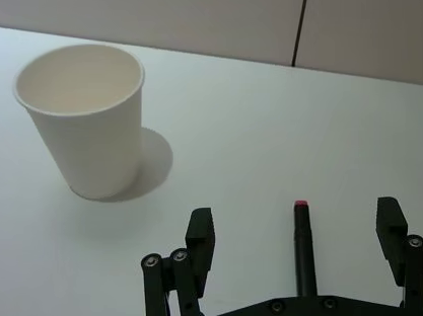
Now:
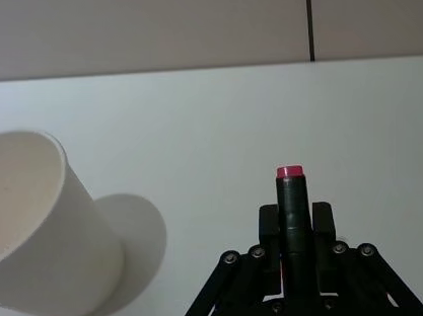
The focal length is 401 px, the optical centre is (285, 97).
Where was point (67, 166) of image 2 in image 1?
[141, 72]
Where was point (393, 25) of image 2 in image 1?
[354, 51]
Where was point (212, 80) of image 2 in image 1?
[215, 66]
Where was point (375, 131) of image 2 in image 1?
[333, 118]
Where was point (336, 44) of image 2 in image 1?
[312, 58]
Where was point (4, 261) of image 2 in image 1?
[104, 112]
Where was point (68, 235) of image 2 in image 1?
[130, 119]
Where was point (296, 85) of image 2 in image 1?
[279, 80]
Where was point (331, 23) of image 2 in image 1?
[312, 41]
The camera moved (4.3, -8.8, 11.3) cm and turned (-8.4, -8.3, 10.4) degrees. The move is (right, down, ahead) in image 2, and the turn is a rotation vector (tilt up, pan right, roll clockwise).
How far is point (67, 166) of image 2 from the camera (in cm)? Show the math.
Match in image 1: (141, 72)
Lens distortion: small
With the camera's turn undone = (141, 72) rotated by (8.4, 8.3, -10.4) degrees = (195, 35)
Parallax in y = 35 - 166 = -131 px
Pixels from centre = 35 - 97 = -62 px
Depth = (focal length * move down - pixels from centre * move ahead) / parallax = (401 * (-8.8) - (-62) * 11.3) / (-131) = (-3528.8 - (-700.6)) / (-131) = -2828.2 / (-131) = 21.6 cm
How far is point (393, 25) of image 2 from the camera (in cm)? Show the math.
Match in image 1: (354, 51)
Lens distortion: small
With the camera's turn undone = (354, 51) rotated by (8.4, 8.3, -10.4) degrees = (403, -31)
Parallax in y = -31 - 25 = -56 px
Pixels from centre = -31 - 97 = -128 px
Depth = (focal length * move down - pixels from centre * move ahead) / parallax = (401 * (-8.8) - (-128) * 11.3) / (-56) = (-3528.8 - (-1446.4)) / (-56) = -2082.4 / (-56) = 37.2 cm
